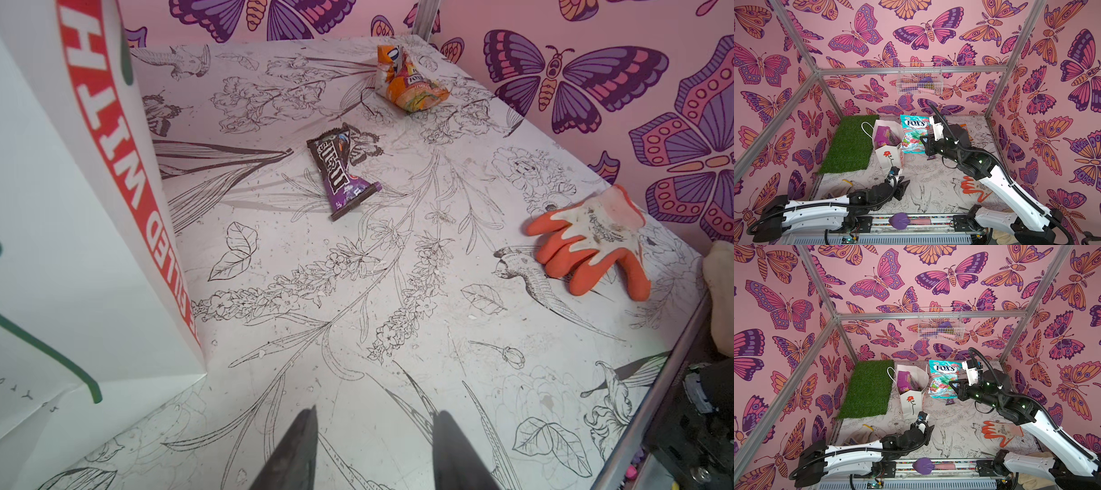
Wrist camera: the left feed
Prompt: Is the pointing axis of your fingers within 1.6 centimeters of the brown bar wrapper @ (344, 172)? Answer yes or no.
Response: no

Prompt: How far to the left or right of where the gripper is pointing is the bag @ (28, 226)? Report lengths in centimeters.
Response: 12 centimeters to the left

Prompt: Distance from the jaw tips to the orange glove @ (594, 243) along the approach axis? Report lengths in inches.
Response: ~11 inches

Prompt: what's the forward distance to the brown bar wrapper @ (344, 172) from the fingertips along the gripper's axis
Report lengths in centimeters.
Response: ~27 centimeters

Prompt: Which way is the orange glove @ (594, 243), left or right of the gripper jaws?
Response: right

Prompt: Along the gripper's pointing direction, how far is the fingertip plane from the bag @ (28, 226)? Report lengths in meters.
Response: ~0.03 meters

